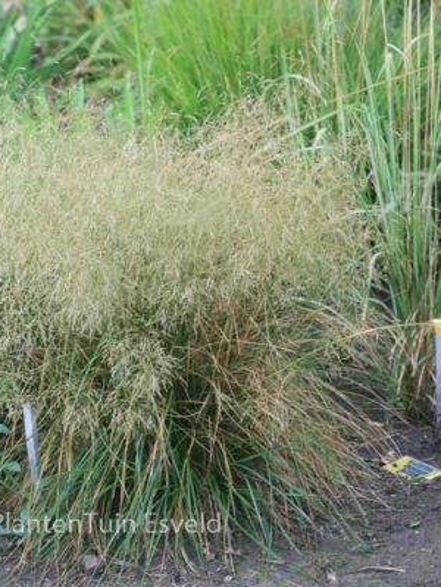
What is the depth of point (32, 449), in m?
2.905
